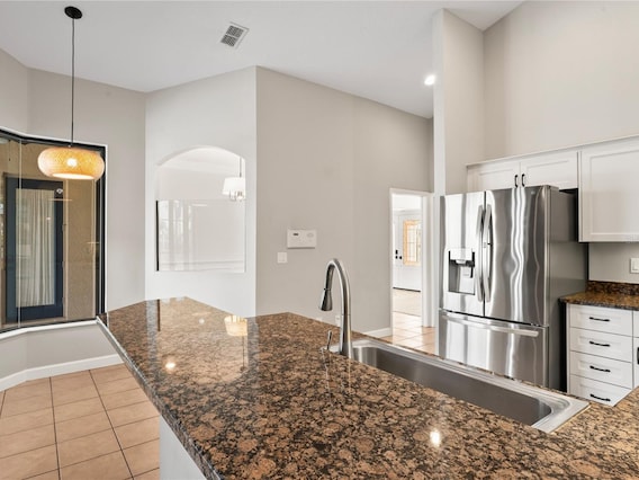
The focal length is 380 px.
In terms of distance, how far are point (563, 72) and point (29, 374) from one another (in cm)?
586

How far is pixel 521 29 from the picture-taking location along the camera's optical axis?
364 centimetres

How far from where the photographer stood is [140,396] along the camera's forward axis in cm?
341

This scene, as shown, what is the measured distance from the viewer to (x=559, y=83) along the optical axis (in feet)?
11.2

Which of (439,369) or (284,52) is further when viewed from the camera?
(284,52)

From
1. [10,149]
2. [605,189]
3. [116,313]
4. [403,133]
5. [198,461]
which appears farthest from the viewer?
[403,133]

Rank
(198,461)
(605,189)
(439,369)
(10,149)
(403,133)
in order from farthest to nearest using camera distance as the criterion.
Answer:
(403,133) → (10,149) → (605,189) → (439,369) → (198,461)

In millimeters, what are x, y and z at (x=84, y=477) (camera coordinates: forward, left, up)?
(2228, 1418, -1430)

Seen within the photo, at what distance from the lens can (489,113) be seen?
3831 mm

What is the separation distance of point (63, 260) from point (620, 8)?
18.8ft

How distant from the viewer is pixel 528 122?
3614mm

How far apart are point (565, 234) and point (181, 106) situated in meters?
4.06

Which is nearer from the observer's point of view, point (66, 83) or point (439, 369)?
point (439, 369)

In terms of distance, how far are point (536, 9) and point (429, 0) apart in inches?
44.3

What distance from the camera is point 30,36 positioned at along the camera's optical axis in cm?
328

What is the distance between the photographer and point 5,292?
3.69 m

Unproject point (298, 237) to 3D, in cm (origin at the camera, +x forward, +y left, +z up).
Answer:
(430, 24, 3)

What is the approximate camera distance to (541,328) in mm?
2788

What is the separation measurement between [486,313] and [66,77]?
189 inches

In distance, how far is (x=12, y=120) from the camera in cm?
361

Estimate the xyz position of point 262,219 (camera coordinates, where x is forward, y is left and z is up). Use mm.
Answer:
(3996, 609, 221)

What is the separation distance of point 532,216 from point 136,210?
4136 mm
